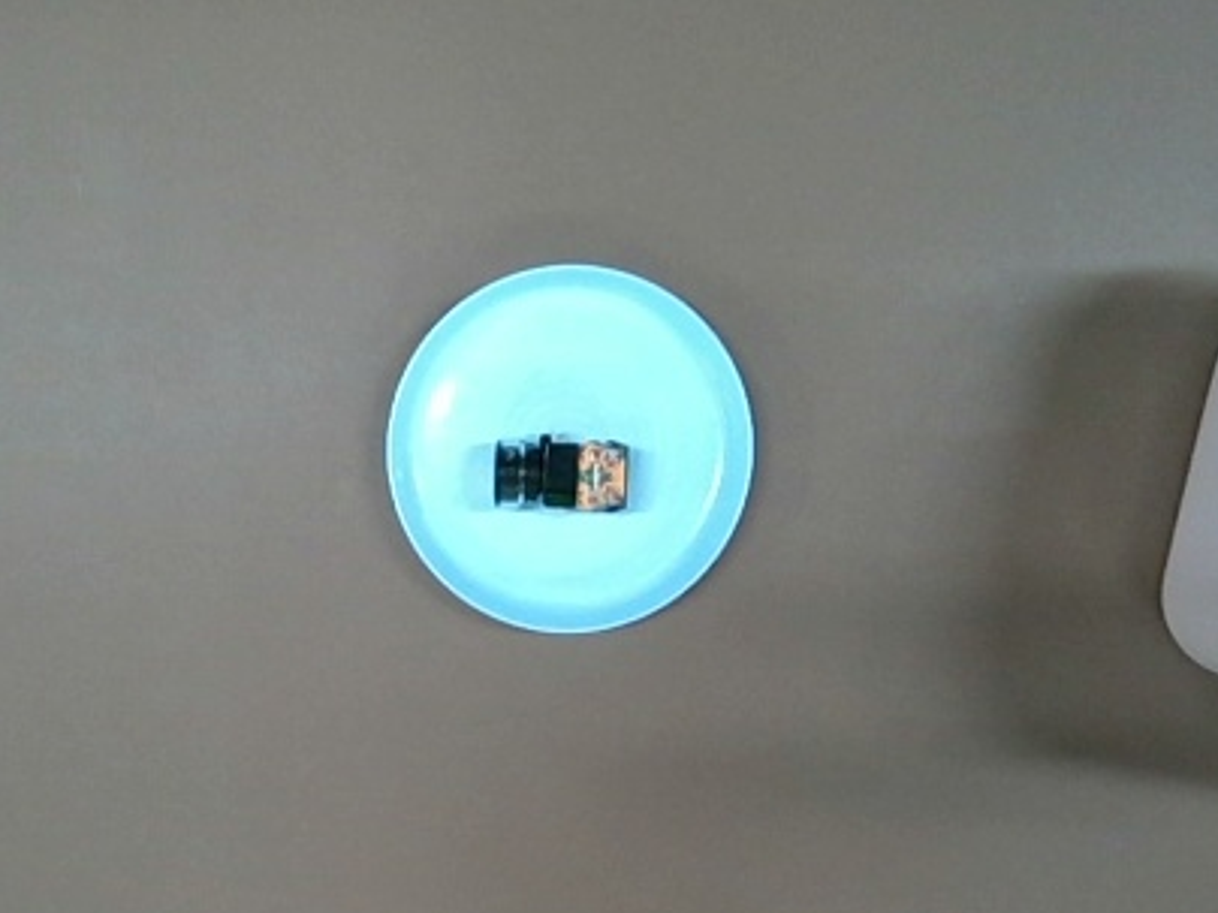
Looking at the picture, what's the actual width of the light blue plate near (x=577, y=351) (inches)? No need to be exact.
~7 in
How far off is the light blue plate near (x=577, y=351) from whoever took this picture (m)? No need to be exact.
~0.60 m
